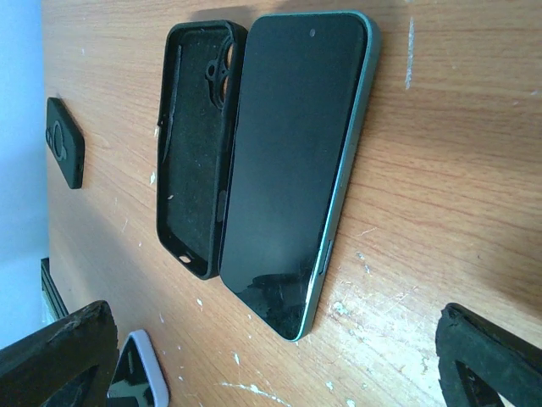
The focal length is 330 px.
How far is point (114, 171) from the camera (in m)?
0.339
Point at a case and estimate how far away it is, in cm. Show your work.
Location: (204, 51)
Endpoints: (180, 260), (208, 21)
Size in the image = sqrt((208 - 180)^2 + (260 - 21)^2) = 241 px
Actual size ≈ 15.2 cm
Distance from the camera = focal length * actual size / size in the image = 330 * 15.2 / 241 = 20.8 cm
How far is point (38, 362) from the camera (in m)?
0.066
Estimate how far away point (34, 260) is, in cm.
69.9
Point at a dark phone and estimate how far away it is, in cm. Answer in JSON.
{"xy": [64, 139], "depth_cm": 42.8}
